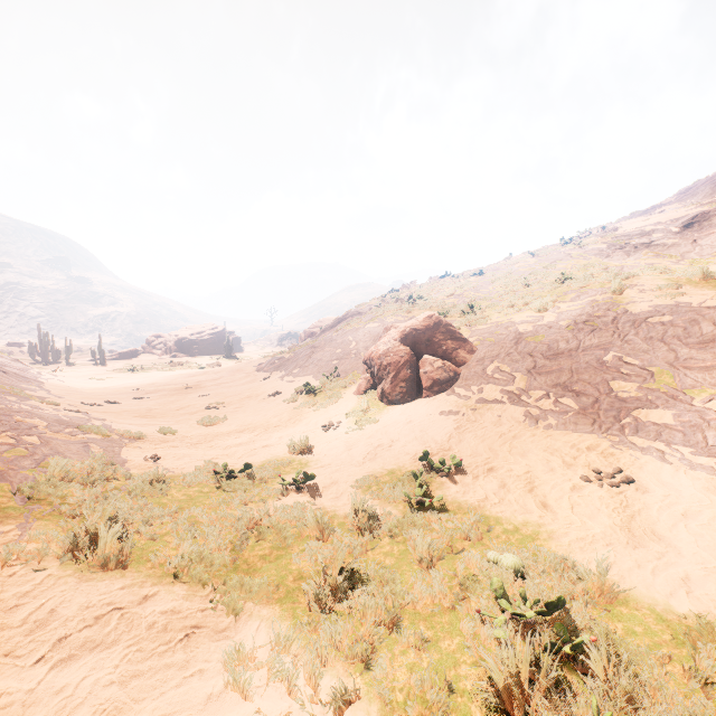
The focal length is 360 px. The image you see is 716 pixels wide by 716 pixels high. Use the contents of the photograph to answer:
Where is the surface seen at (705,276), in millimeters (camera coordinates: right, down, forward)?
(10636, -2483, 10961)

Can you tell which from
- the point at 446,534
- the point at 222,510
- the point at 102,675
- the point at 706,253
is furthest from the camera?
the point at 706,253

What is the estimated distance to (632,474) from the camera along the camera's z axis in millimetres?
6090

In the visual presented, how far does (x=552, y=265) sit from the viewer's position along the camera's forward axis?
18.7 m

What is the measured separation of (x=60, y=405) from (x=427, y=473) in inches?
521

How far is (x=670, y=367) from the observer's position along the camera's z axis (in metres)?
8.04

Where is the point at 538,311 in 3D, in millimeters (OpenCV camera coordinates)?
(6403, -1645, 12688)

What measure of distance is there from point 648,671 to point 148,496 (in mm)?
6549

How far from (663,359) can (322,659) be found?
9.39 m

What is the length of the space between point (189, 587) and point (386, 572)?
226 cm

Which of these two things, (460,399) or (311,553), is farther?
(460,399)

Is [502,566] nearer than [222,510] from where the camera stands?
Yes

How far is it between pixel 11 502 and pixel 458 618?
5.63 metres

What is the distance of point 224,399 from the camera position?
1680 centimetres

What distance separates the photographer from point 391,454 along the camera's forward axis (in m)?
8.23

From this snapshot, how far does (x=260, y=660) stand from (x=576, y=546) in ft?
13.4

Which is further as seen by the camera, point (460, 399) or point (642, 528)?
point (460, 399)

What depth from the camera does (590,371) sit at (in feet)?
29.4

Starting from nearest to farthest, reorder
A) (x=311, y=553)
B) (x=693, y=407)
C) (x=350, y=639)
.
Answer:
(x=350, y=639), (x=311, y=553), (x=693, y=407)

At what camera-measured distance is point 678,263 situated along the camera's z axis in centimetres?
1589

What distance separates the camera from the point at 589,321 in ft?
35.1

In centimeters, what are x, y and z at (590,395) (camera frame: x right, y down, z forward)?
(541, 87, 834)

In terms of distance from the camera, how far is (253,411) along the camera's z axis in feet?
46.0
